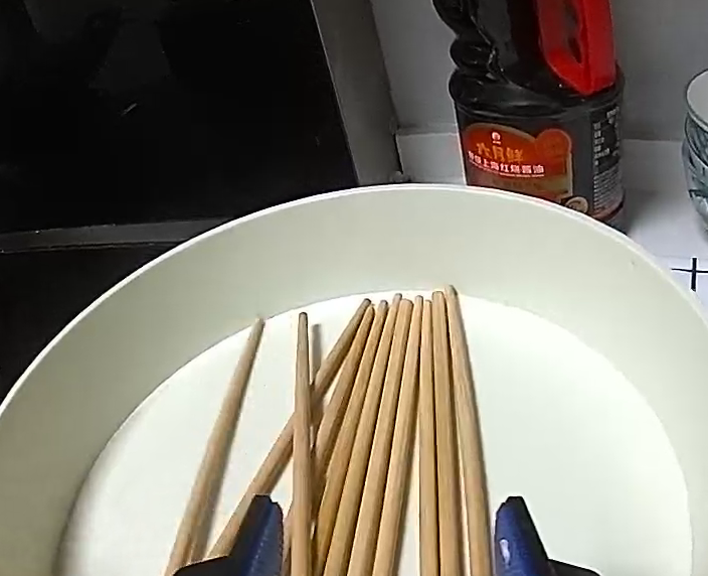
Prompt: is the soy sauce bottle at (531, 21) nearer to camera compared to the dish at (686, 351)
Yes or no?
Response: no

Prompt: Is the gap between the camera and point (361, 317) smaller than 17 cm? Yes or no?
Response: no

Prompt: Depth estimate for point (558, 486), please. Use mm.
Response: About 210 mm.

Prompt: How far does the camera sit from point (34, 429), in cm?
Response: 24.7 cm from the camera.

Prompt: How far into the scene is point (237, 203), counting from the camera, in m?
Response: 0.460 m, roughly.

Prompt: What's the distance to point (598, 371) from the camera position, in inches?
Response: Around 9.7 in.

